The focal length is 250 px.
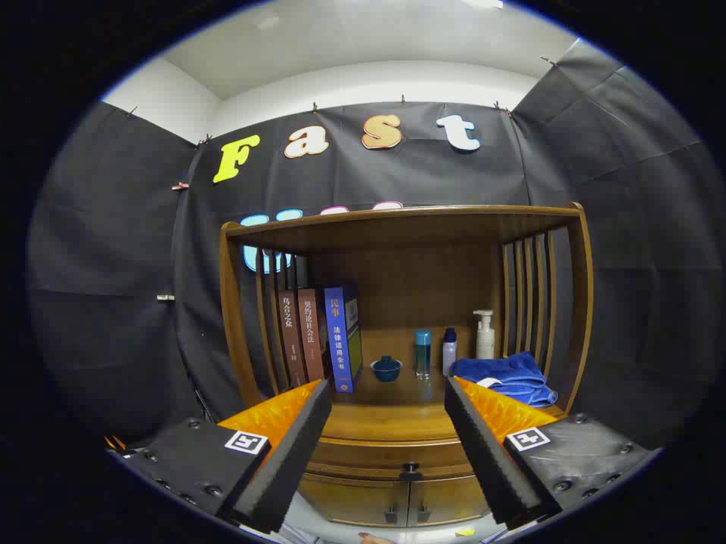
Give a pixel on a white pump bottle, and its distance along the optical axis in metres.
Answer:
(485, 335), 0.530 metres

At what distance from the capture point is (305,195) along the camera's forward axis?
1.014m

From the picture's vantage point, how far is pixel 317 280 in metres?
0.693

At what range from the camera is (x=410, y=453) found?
287 mm

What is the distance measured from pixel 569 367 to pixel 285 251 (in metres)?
0.619

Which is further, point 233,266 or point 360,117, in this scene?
point 360,117

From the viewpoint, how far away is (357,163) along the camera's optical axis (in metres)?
1.009

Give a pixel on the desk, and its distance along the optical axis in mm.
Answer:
[393, 419], 362 mm

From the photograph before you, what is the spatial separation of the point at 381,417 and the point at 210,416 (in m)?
1.368

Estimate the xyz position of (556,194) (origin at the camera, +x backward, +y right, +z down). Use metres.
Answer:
(-0.797, 0.845, -0.415)

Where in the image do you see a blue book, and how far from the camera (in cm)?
(342, 340), 49.7 cm

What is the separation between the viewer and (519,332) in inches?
18.74

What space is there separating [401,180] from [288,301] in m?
0.777

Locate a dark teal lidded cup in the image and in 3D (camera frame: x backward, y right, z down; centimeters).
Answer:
[386, 368], at (-53.6, 5.2, 25.8)

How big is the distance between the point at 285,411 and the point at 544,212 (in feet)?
1.262

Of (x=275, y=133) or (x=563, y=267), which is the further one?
(x=275, y=133)

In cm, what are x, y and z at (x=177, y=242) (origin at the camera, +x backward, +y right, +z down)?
(-102.9, -99.1, -19.2)

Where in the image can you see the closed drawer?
(393,458)

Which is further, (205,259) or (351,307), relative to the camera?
(205,259)

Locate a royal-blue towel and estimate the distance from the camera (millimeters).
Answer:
[507, 375], 346 millimeters

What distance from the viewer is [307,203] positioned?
1.009 meters

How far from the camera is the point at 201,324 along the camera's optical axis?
102.8 cm

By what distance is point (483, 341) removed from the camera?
1.737 ft
